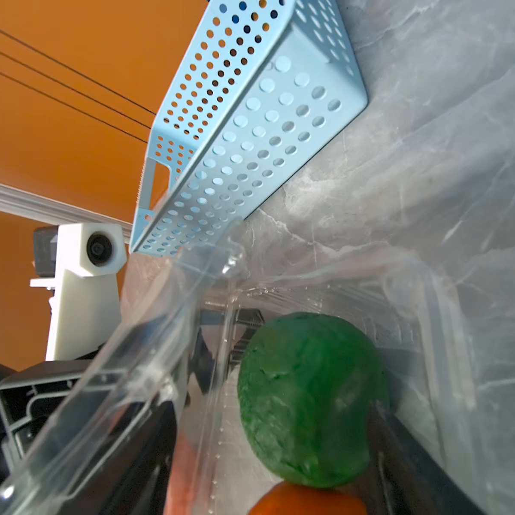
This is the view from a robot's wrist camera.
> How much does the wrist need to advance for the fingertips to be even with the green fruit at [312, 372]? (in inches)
The green fruit at [312, 372] is 0.9in ahead.
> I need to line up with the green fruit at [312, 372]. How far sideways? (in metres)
Around 0.016m right.
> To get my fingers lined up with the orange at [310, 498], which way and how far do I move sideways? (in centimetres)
About 1.4cm right, I think.
